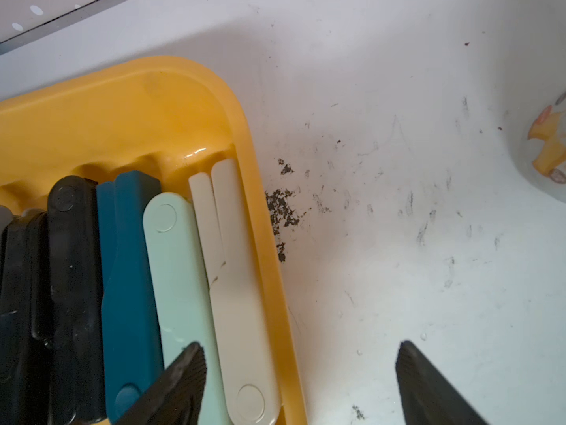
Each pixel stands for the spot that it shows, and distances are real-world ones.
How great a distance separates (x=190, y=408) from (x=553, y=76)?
26.4 cm

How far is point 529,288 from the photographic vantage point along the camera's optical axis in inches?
5.94

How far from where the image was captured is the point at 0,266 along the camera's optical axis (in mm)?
183

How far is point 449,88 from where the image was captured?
0.175m

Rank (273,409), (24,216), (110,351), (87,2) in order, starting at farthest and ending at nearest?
(87,2) > (24,216) > (110,351) > (273,409)

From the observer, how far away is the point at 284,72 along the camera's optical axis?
20.1 centimetres

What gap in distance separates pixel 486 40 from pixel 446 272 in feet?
0.505

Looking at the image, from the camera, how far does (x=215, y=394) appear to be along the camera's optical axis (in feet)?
0.490

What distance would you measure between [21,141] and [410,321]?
25.3cm

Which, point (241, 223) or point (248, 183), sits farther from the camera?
point (241, 223)

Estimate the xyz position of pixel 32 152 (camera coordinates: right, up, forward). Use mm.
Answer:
(-155, 35, 176)

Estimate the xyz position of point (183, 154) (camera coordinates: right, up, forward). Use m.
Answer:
(-0.070, 0.039, 0.195)

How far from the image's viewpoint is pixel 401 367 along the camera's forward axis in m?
0.091

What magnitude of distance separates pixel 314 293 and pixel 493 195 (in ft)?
0.425

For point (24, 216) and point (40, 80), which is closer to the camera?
point (24, 216)

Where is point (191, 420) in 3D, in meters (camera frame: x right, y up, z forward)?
(-0.028, -0.061, 0.089)

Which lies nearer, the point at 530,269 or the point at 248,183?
the point at 248,183

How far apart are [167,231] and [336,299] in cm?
11.3

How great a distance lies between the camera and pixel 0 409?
0.164 m

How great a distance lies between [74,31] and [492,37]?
0.343 metres

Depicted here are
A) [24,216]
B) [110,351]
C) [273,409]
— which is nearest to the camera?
[273,409]

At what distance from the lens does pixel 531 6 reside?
6.72 inches

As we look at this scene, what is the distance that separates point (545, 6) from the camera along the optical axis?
0.169m
